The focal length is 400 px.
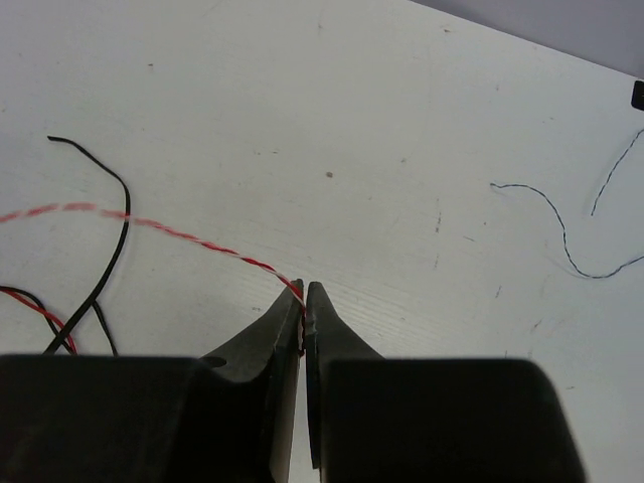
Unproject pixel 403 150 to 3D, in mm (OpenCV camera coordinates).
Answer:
(78, -94, 383)

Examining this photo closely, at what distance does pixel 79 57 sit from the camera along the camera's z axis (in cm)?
38.3

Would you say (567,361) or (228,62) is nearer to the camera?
(567,361)

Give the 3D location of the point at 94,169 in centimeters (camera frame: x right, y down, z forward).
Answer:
(-21.1, -7.2, 36.1)

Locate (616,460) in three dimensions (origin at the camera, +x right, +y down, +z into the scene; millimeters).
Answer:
(253, 183, 336)

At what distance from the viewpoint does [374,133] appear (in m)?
0.385

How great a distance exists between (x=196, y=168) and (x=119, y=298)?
13.5cm

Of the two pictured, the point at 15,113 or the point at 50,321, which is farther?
the point at 15,113

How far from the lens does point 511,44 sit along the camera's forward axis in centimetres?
41.5

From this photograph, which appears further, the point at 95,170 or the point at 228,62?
the point at 228,62

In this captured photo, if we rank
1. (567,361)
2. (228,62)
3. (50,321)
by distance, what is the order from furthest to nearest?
(228,62), (567,361), (50,321)

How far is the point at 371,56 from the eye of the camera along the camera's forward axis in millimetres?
402

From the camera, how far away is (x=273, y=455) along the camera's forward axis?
7.0 cm

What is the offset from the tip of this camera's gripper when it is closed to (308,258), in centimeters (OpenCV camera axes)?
(-0.6, -0.7, 20.7)

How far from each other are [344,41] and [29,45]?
311 millimetres

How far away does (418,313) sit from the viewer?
352 millimetres

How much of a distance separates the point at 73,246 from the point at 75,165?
7.6 cm

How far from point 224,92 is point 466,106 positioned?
9.52 inches

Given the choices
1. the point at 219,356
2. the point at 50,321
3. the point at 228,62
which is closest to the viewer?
the point at 219,356

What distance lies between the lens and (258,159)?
0.372 meters

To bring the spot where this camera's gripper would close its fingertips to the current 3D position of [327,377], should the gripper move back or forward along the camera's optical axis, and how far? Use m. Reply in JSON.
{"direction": "back", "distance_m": 0.116}

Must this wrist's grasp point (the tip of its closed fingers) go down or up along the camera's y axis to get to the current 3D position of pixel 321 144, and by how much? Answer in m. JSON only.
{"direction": "up", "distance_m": 0.116}

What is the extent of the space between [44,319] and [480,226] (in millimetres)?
397

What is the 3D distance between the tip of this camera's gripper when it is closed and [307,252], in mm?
209

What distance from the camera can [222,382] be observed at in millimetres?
41

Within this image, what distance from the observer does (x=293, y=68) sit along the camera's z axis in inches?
15.50

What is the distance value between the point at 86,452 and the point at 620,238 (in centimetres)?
46.5
